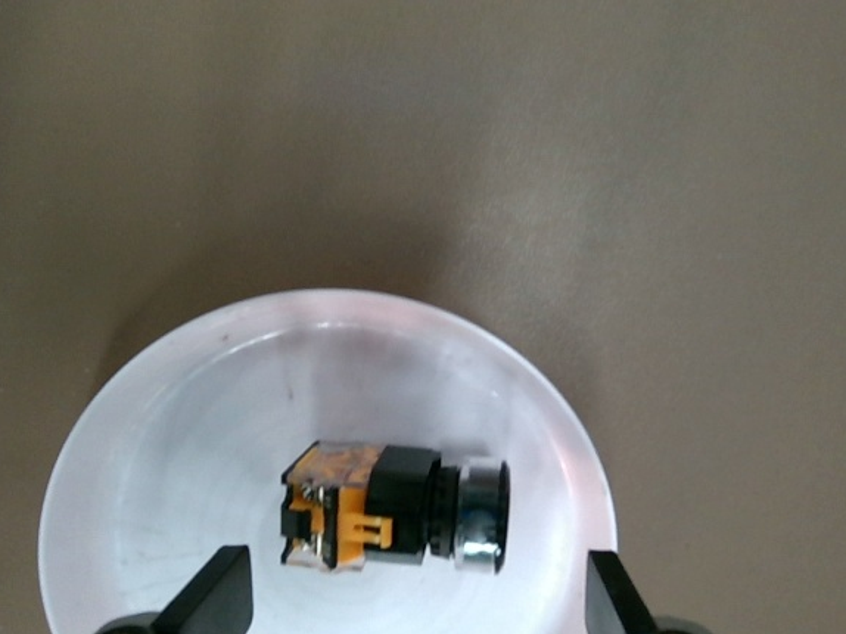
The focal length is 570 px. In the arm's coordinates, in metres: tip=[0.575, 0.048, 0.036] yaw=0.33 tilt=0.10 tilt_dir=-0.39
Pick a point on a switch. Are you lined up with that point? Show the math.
Switch: pixel (385, 510)
Where the gripper would land: (424, 555)
Offset right in the image ≈ -0.011 m
Offset up in the image ≈ 0.015 m
Image right, in the arm's axes = (cos(yaw), sin(yaw)) = (cos(0.33), sin(0.33)) = (0.946, 0.324)
Image up, in the arm's axes = (-sin(yaw), cos(yaw)) = (-0.324, 0.946)
Move = offset right * image right + offset up * image up = -0.011 * (0.946, 0.324) + 0.015 * (-0.324, 0.946) = (-0.015, 0.011) m
Goal = tip + move = (0.575, 0.048) + (-0.015, 0.011) = (0.560, 0.059) m
Length of the move = sqrt((-0.015)^2 + 0.011^2) = 0.019 m
Lined up (within 0.02 m)? 0.019 < 0.02, so yes
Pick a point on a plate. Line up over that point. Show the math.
Plate: pixel (192, 426)
Where the gripper would land: (424, 555)
Offset right in the image ≈ -0.074 m
Offset up in the image ≈ 0.034 m
Image right, in the arm's axes = (cos(yaw), sin(yaw)) = (cos(0.33), sin(0.33)) = (0.946, 0.324)
Image up, in the arm's axes = (-sin(yaw), cos(yaw)) = (-0.324, 0.946)
Move = offset right * image right + offset up * image up = -0.074 * (0.946, 0.324) + 0.034 * (-0.324, 0.946) = (-0.081, 0.008) m
Goal = tip + move = (0.575, 0.048) + (-0.081, 0.008) = (0.494, 0.056) m
Length of the move = sqrt((-0.081)^2 + 0.008^2) = 0.081 m
Lined up before the move (within 0.02 m)? 0.081 >= 0.02, so no
